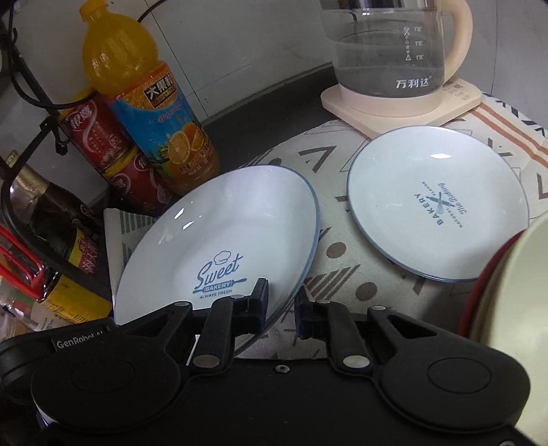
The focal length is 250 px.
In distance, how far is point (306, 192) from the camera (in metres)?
0.18

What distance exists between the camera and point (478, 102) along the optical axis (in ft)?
0.81

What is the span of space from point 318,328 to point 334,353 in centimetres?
3.4

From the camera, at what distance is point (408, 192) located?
219mm

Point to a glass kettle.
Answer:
(394,51)

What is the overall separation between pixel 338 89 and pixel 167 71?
0.23 metres

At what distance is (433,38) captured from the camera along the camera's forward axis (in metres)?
0.17

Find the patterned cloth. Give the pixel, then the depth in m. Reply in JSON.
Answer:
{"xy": [343, 254], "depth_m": 0.208}

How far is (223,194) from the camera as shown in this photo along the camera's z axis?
22.6cm

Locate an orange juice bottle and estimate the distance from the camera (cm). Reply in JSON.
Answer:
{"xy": [151, 113], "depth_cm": 21.6}

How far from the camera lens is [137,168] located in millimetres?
270

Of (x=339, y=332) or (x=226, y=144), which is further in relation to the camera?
(x=226, y=144)

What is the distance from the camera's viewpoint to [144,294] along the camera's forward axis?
185 millimetres

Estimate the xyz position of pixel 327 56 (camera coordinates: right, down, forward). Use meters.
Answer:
(0.075, -0.275, 0.343)

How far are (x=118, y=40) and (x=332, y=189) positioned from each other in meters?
0.27

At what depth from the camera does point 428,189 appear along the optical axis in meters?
0.21

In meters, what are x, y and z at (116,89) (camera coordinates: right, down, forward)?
(-0.162, -0.135, 0.186)

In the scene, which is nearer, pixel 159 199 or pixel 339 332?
pixel 339 332

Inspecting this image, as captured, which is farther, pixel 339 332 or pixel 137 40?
pixel 137 40

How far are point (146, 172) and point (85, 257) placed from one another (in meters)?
0.13
